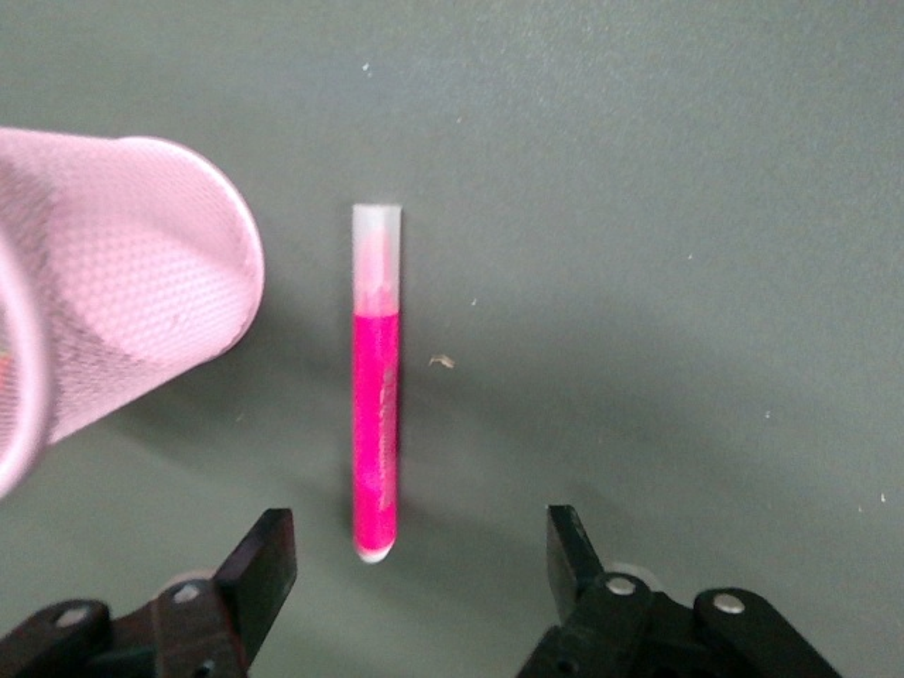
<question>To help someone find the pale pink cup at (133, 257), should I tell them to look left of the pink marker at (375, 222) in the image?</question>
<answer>Yes</answer>
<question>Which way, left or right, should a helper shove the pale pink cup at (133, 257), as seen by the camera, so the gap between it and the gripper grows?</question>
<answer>Left</answer>
